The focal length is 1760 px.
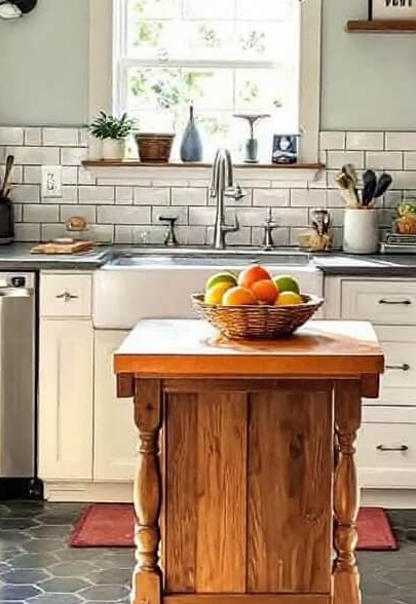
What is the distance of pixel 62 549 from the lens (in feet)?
20.8

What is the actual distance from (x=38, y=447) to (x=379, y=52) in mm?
2266

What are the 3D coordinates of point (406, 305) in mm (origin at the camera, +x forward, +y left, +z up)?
(6939, -782, -14)

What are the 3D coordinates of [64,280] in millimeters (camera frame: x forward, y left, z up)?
(7020, 567, 82)

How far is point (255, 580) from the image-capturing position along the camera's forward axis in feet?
16.8

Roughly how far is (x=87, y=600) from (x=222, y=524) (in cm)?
78

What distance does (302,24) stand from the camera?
7.64 meters

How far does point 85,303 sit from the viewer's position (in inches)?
276

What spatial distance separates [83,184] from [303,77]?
3.49ft

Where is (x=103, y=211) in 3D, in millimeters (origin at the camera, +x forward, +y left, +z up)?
(7773, 457, 396)

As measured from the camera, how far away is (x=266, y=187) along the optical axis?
7.69 metres

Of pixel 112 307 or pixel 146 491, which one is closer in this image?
pixel 146 491

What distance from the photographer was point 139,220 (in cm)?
775

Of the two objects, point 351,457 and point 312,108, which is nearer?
point 351,457

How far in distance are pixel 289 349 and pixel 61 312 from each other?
7.50 ft

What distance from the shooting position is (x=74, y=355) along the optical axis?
7.04 metres

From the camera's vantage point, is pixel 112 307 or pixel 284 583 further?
pixel 112 307

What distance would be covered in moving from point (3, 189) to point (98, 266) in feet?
3.04

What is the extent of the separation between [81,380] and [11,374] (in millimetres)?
276

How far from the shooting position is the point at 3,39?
7.72 metres

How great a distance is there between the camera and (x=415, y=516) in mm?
6890
